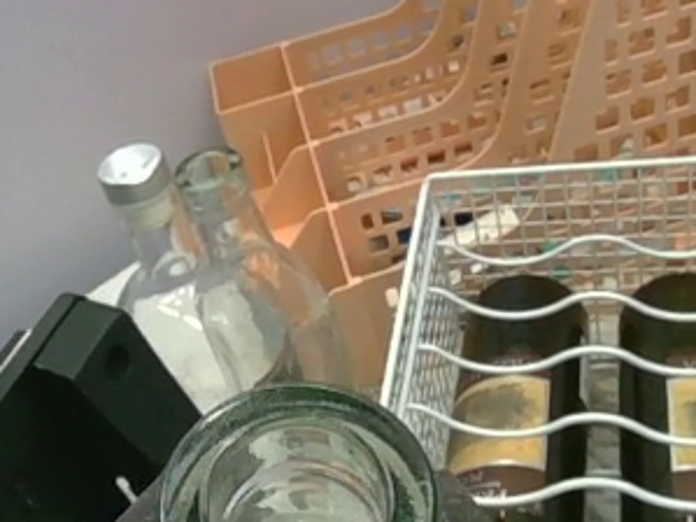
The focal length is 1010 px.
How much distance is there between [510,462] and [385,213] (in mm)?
242

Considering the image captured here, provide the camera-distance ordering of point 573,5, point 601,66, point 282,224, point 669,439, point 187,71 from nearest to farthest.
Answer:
point 669,439 → point 601,66 → point 573,5 → point 282,224 → point 187,71

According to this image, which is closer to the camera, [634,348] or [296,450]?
[296,450]

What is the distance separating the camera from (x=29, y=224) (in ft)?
2.64

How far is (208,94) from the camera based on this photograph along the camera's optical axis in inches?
34.21

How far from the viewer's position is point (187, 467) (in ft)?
0.40

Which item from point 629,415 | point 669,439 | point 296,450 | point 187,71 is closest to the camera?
point 296,450

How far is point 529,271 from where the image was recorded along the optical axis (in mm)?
597

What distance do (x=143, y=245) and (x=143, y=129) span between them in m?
0.35

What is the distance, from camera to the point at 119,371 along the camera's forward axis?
22.4cm

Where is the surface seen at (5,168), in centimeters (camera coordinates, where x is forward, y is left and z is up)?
(77.5, 25.9, 6.8)

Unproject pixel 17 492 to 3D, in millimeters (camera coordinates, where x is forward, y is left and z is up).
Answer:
(215, 72, -50)

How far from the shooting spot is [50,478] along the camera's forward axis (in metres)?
0.22

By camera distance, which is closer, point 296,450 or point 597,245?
point 296,450

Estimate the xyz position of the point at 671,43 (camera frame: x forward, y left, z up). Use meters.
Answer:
(0.555, -0.174, 0.116)

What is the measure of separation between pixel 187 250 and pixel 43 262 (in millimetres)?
344

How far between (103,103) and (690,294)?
476 mm

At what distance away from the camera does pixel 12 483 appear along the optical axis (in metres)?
0.21

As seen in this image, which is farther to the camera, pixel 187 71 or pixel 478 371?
pixel 187 71

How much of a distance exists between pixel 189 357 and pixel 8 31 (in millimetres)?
342

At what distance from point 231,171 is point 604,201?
23.1cm

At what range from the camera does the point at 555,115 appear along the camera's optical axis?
659 mm

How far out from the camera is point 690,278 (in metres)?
0.57
